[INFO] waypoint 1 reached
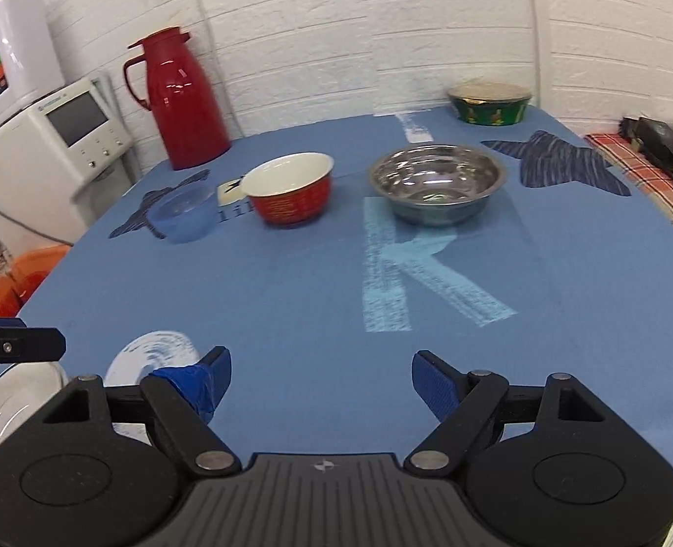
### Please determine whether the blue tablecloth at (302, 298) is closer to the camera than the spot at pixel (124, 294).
yes

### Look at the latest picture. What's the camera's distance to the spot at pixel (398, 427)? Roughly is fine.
The depth is 21 cm.

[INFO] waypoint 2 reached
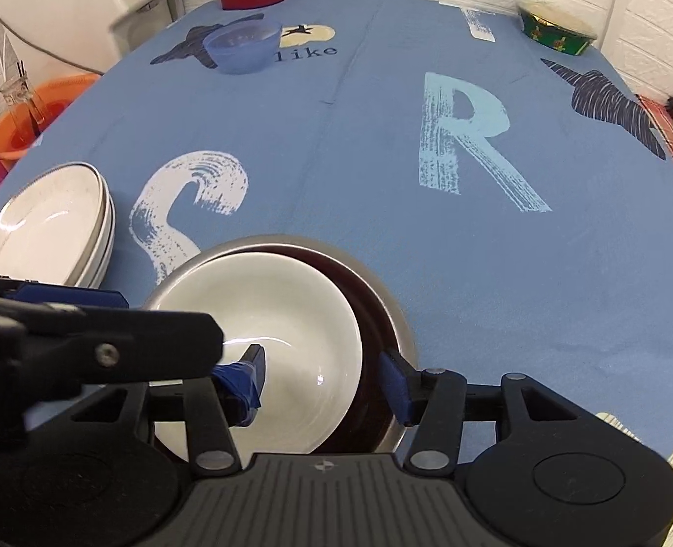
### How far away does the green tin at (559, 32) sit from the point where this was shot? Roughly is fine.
The depth is 43 cm.

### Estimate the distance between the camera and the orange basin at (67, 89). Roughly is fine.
About 64 cm.

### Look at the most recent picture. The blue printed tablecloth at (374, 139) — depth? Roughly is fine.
It's roughly 32 cm from the lens.

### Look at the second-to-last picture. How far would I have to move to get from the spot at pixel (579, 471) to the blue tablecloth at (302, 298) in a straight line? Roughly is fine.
It's about 29 cm.

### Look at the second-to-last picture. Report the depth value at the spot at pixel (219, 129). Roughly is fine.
It's 70 cm away.

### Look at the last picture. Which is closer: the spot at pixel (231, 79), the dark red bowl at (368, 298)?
The dark red bowl at (368, 298) sits closer.

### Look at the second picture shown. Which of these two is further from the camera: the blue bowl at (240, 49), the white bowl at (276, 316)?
Probably the blue bowl.

